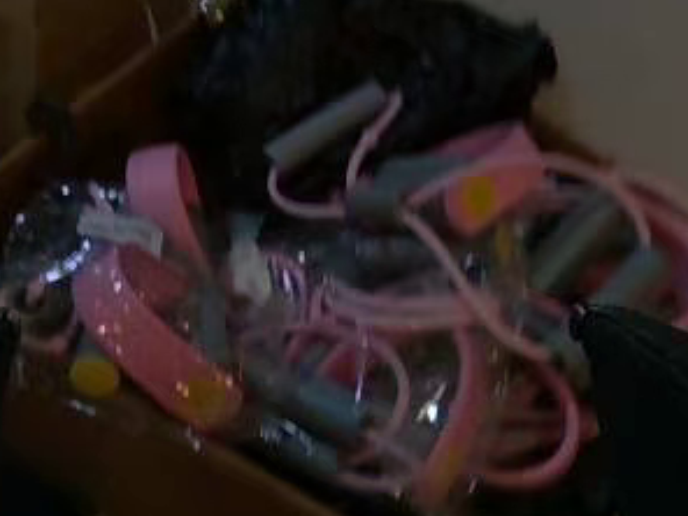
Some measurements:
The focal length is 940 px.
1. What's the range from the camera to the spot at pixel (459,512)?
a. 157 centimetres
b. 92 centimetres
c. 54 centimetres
c. 54 centimetres
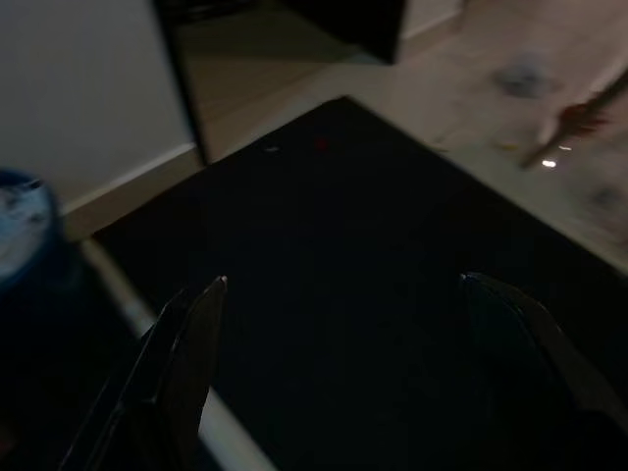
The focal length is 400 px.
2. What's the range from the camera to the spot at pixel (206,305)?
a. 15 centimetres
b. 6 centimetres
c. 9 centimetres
c. 9 centimetres
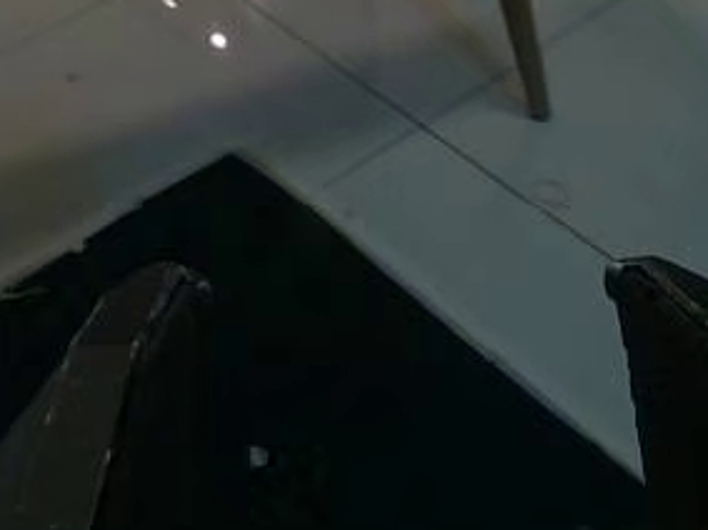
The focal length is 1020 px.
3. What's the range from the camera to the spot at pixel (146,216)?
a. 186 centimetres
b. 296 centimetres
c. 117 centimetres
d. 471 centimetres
c. 117 centimetres
